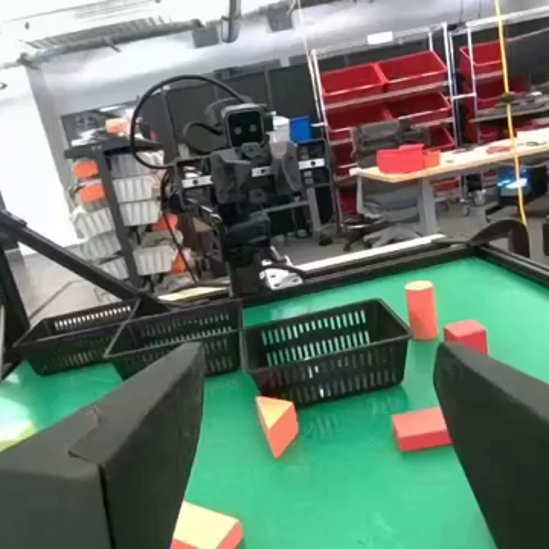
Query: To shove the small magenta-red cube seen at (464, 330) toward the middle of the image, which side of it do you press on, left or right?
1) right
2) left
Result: 1)
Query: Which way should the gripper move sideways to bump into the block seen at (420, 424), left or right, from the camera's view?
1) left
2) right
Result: 2)
